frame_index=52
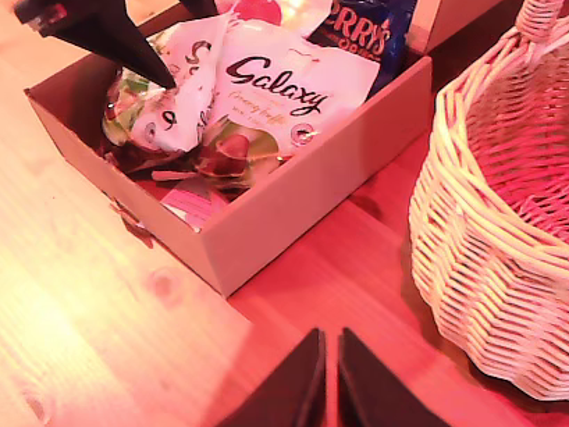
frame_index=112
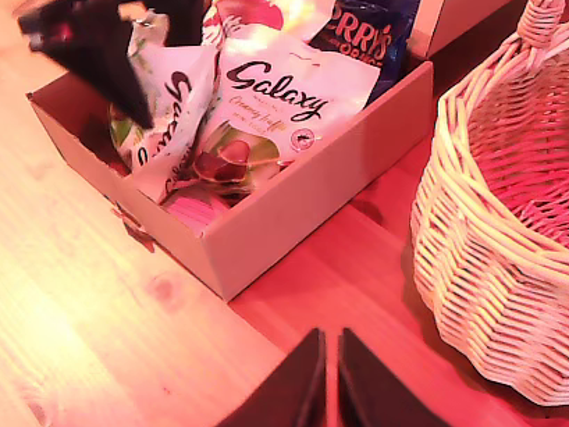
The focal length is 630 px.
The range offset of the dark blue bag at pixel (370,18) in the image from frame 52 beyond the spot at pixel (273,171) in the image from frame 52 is 6 cm.
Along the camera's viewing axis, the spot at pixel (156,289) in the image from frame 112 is 40 cm out.
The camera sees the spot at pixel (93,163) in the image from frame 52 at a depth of 43 cm.
